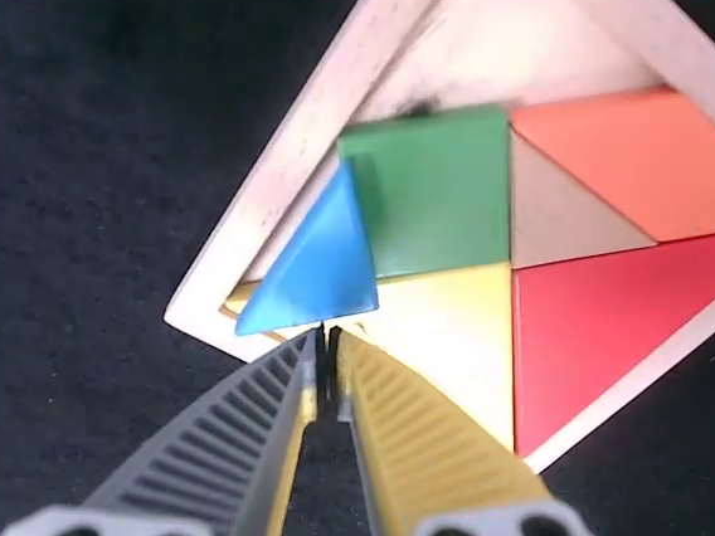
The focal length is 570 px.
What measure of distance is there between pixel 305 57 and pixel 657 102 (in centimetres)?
7.3

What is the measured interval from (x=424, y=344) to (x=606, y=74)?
0.076 metres

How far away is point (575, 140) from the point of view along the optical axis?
0.123 m

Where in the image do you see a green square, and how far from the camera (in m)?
[437, 189], 0.127 m

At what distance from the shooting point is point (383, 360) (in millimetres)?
120

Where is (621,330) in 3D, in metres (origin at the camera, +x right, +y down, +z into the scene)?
(0.070, 0.016, 0.153)

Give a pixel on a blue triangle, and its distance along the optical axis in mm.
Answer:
[317, 258], 130 mm

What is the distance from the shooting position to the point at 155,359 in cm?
15.3

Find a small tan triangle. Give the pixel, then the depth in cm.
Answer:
(564, 214), 13.3 cm

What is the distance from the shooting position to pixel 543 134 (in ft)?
0.400

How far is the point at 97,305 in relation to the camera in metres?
0.143

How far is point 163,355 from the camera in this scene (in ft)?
0.500

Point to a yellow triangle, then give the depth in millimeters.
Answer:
[450, 339], 151 millimeters

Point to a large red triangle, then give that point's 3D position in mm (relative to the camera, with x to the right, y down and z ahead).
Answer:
(631, 329), at (72, 16, 153)

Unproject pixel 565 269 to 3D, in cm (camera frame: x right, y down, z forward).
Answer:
(5.1, 0.0, 14.1)

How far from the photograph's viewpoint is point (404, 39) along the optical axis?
11.2cm

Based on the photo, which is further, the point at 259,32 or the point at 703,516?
the point at 703,516

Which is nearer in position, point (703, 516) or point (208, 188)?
point (208, 188)

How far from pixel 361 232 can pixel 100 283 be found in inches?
2.58

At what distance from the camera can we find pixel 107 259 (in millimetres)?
136

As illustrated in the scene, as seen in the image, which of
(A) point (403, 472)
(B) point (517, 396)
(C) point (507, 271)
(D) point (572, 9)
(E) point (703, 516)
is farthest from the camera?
(E) point (703, 516)

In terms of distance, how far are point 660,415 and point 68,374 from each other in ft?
0.565
